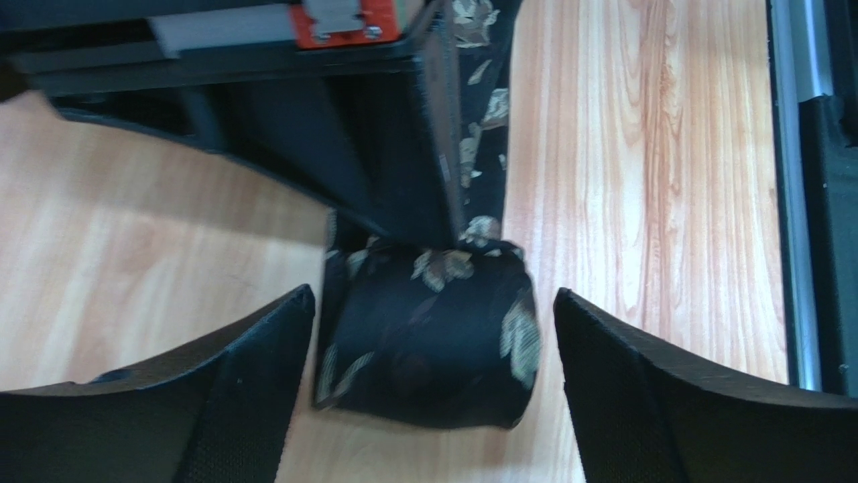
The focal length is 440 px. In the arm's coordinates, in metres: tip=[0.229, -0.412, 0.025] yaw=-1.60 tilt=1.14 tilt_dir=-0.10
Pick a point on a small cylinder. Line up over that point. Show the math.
Small cylinder: at (427, 337)
Where the gripper would land: (432, 301)
Offset right in the picture ≈ -0.004 m
Offset up in the picture ≈ -0.012 m
Picture right, in the arm's axes = (cos(yaw), sin(yaw)) = (cos(-1.60), sin(-1.60)) = (-0.029, -1.000)
Picture up, in the arm's axes = (-sin(yaw), cos(yaw)) = (1.000, -0.029)
Move = offset right * picture right + offset up * picture up = -0.004 * (-0.029, -1.000) + (-0.012) * (1.000, -0.029) = (-0.012, 0.004) m
New position = tip + move = (0.229, -0.412) + (-0.012, 0.004) = (0.217, -0.408) m
Distance to move = sqrt((-0.012)^2 + 0.004^2) = 0.013 m
Lined up before the move (within 0.02 m)? 0.013 < 0.02, so yes
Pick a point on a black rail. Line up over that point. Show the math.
Black rail: at (820, 202)
Where the gripper would land: (432, 301)
Offset right in the picture ≈ 0.190 m
Offset up in the picture ≈ 0.055 m
Picture right, in the arm's axes = (cos(yaw), sin(yaw)) = (cos(-1.60), sin(-1.60)) = (-0.029, -1.000)
Picture up, in the arm's axes = (-sin(yaw), cos(yaw)) = (1.000, -0.029)
Move = offset right * picture right + offset up * picture up = 0.190 * (-0.029, -1.000) + 0.055 * (1.000, -0.029) = (0.049, -0.192) m
New position = tip + move = (0.229, -0.412) + (0.049, -0.192) = (0.278, -0.604) m
Distance to move = sqrt(0.049^2 + (-0.192)^2) = 0.198 m
Lined up before the move (within 0.02 m)? 0.198 >= 0.02, so no
